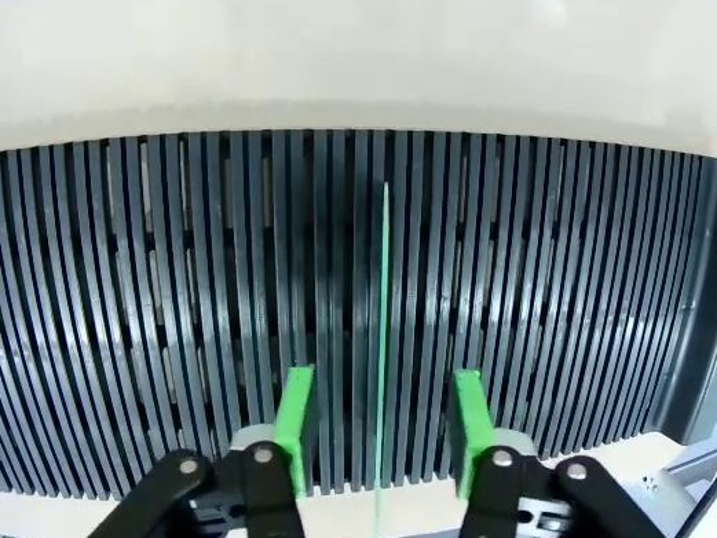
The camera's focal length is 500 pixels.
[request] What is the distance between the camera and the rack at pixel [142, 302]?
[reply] 18.9 centimetres
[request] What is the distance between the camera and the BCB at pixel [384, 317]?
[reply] 20.5 centimetres
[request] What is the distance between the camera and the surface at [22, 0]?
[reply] 15.9 centimetres
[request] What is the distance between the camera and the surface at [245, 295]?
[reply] 19.6 centimetres
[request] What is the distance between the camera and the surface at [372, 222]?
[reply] 19.6 centimetres
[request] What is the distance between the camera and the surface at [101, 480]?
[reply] 21.3 centimetres
